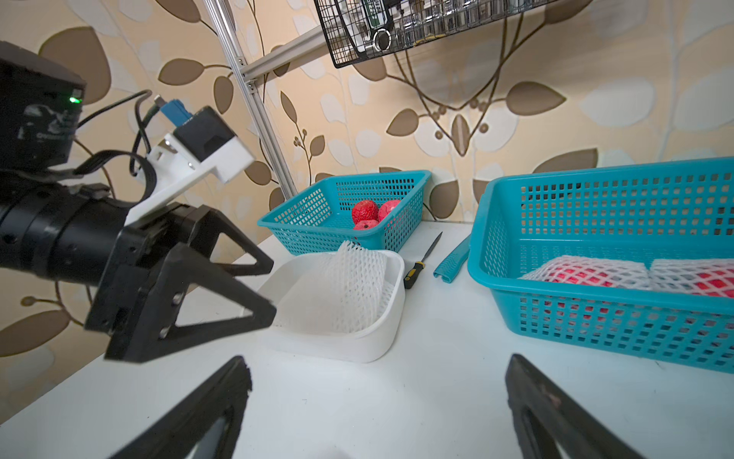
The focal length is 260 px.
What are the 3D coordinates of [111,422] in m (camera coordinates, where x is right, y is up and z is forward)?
(-0.381, -0.267, 0.373)

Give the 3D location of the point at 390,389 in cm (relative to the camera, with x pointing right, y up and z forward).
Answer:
(2.0, -17.8, 29.8)

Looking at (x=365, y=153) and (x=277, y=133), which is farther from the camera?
(x=277, y=133)

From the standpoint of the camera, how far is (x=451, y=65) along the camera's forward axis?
463 millimetres

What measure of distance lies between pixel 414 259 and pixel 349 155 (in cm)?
33.5

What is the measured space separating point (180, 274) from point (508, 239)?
43.9cm

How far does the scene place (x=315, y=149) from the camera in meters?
0.746

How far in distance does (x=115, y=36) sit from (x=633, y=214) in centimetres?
100.8

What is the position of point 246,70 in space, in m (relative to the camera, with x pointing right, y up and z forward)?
(-0.350, 0.400, 0.712)

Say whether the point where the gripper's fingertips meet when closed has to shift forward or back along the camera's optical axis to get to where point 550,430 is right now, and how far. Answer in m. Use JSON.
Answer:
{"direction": "back", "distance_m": 0.022}

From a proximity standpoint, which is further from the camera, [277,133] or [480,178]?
[277,133]

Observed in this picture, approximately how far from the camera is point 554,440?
7.8 cm

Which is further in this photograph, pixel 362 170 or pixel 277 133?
pixel 277 133

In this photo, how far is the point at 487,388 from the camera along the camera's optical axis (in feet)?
0.892

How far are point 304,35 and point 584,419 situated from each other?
688 millimetres

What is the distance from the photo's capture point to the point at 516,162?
47.9 centimetres

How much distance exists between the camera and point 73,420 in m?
0.395

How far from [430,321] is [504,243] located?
165 millimetres

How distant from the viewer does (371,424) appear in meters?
0.273

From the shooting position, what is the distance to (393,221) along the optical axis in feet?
1.524

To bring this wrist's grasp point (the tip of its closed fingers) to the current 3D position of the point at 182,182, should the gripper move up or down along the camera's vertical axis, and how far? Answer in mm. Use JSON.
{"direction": "up", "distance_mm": 80}

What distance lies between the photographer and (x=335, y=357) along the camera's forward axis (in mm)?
349

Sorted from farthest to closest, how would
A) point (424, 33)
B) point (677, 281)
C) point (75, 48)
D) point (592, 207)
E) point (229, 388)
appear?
point (75, 48) > point (592, 207) > point (424, 33) > point (677, 281) > point (229, 388)

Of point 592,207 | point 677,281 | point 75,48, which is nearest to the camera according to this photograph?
point 677,281

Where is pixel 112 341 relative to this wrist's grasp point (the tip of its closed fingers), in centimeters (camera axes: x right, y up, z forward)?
(-16.7, -1.9, 6.8)

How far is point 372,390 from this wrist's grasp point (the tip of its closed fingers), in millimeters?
247

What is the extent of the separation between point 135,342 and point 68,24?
27.44 inches
